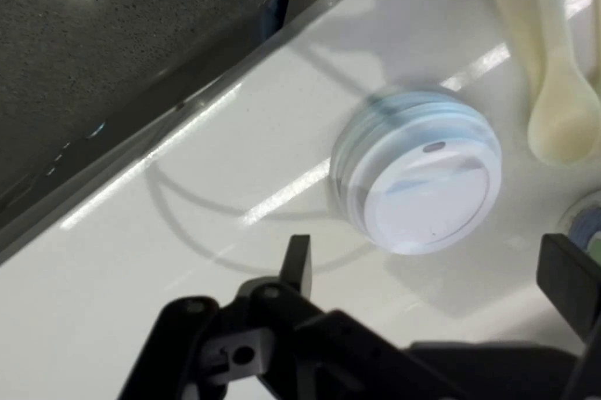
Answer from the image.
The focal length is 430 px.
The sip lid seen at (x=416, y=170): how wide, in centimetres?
Approximately 9.1 centimetres

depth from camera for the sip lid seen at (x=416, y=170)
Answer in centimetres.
Approximately 21.3 centimetres

